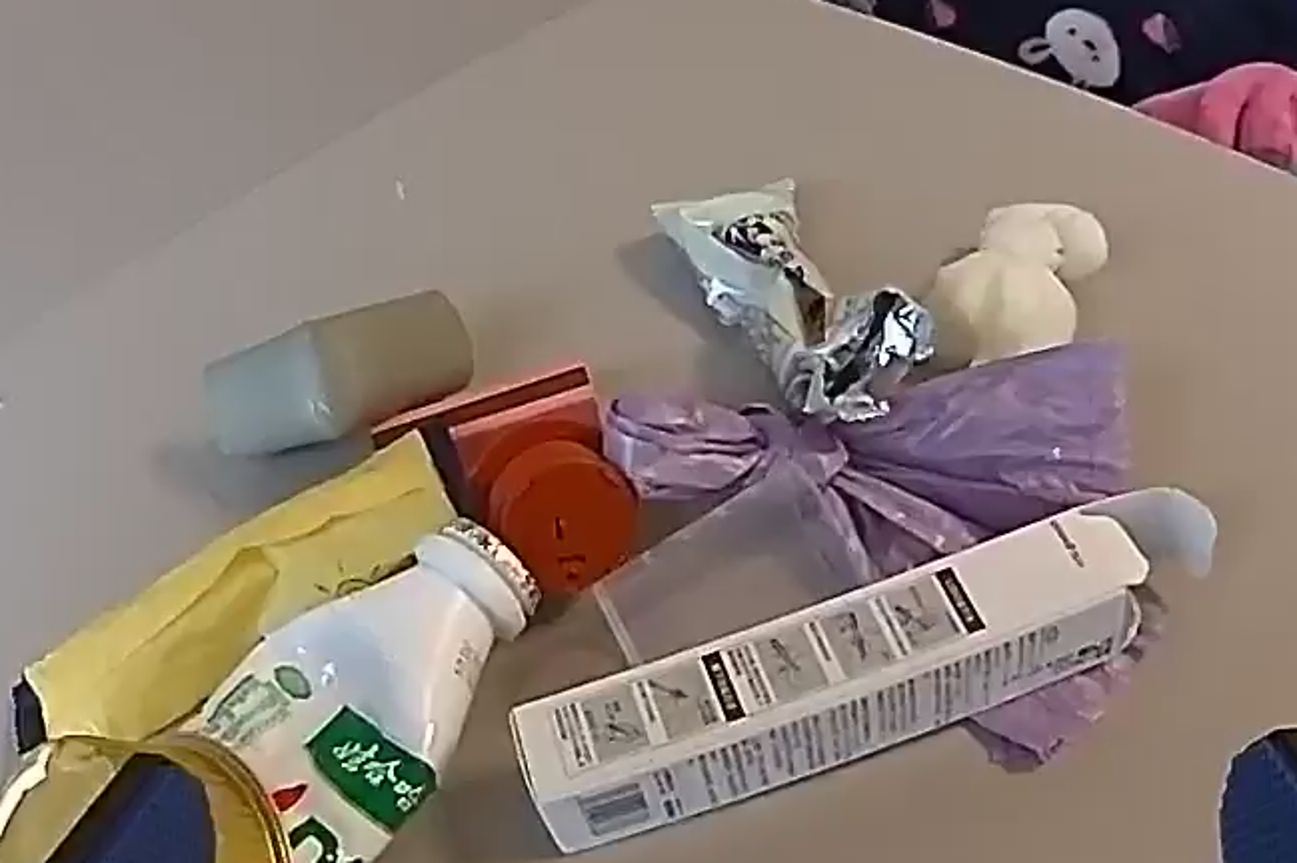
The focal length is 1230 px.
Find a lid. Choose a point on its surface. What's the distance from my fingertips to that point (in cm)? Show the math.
Where the fingertips would meet: at (730, 747), depth: about 12.9 cm
Lid: at (474, 558), depth: about 28.0 cm
Forward = object depth - fingertip depth = 28.0 - 12.9 = 15.1 cm
Right of the fingertips: about -5.8 cm
Down from the fingertips: about -0.2 cm
Distance = sqrt(forward^2 + right^2 + down^2) = sqrt(15.1^2 + (-5.8)^2 + (-0.2)^2) = 16.2 cm
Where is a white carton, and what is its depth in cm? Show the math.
Location: (908, 656)
Edges: (849, 593), (901, 739)
Size in pixels = sqrt((901 - 849)^2 + (739 - 593)^2) = 155 px
Real size: about 3.6 cm
Distance from the camera = focal length * real size / size in pixels = 1230 * 3.6 / 155 = 28.6 cm
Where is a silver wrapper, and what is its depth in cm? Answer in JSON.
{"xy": [840, 358], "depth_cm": 32.3}
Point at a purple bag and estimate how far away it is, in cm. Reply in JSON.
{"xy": [986, 448], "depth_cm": 31.2}
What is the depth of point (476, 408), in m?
0.343
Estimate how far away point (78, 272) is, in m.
0.439
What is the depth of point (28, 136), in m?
0.399
